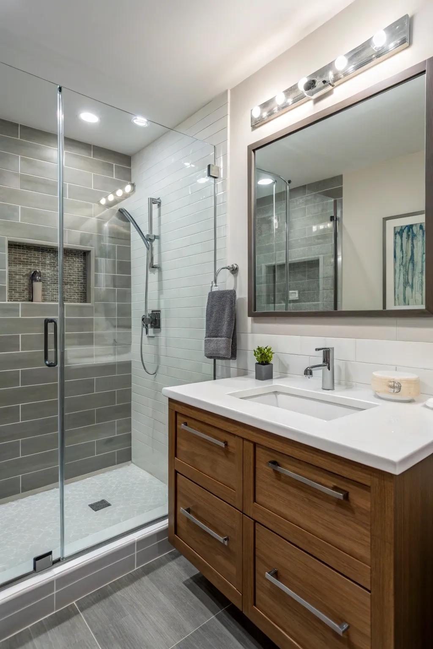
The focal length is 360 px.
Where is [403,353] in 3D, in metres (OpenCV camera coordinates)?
(0.73, 0.11, 1.40)

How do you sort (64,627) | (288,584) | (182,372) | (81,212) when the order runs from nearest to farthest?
(288,584) < (64,627) < (81,212) < (182,372)

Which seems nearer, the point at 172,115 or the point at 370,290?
the point at 370,290

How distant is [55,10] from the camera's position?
5.30 ft

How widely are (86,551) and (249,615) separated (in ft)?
2.76

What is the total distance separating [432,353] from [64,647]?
1.73 m

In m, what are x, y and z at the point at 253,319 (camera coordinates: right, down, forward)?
(0.21, -0.03, 2.04)

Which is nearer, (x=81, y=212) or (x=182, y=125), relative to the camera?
(x=81, y=212)

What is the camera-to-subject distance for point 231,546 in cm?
129

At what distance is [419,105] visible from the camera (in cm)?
136

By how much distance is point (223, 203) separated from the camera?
2236 millimetres

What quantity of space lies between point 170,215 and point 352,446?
1861 millimetres

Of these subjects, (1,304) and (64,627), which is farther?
(1,304)

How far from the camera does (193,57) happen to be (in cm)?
191

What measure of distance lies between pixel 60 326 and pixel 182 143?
1.41 m

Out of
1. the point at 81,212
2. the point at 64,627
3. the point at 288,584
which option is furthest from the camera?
the point at 81,212

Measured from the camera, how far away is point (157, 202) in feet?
7.46

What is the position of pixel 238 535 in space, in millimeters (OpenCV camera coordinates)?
(77, 748, 1262)

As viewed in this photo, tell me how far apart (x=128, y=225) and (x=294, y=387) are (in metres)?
1.35

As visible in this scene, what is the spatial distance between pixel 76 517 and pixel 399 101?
7.79 ft

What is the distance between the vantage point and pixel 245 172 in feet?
6.83

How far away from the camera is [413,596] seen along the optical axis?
919 millimetres

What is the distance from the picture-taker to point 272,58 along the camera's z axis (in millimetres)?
1908
